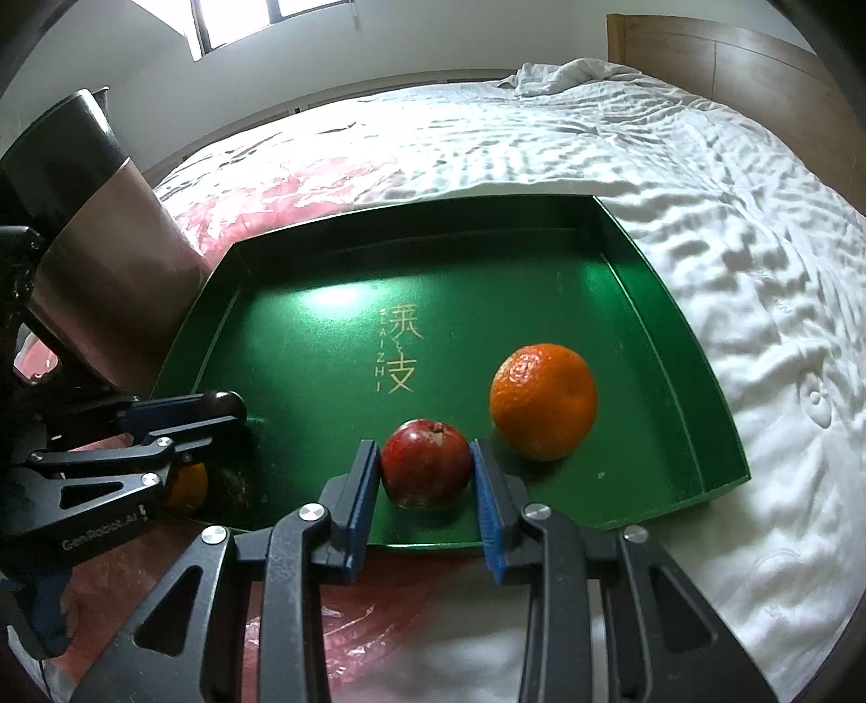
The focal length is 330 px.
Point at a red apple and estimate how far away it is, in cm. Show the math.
Pixel: (425, 457)
Edges: (381, 463), (472, 463)
Size in the image = 472 - 381 = 91 px
Physical size ≈ 3.1 cm
Depth = focal length · physical size / size in the image = 330 · 3.1 / 91 = 11.2 cm
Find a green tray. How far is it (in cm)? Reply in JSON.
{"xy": [308, 318], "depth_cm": 20.6}
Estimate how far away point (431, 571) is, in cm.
10.6
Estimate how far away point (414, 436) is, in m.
0.109
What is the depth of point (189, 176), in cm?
67.2
